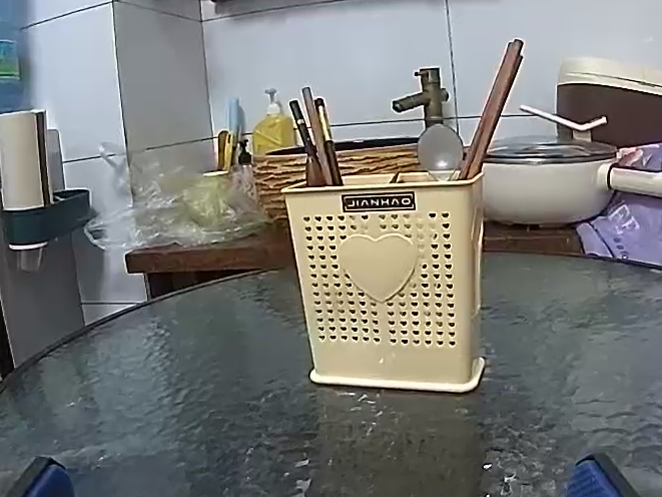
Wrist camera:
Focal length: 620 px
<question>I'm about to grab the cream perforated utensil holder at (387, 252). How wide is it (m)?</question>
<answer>0.134</answer>
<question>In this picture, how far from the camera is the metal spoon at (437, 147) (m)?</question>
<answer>0.463</answer>
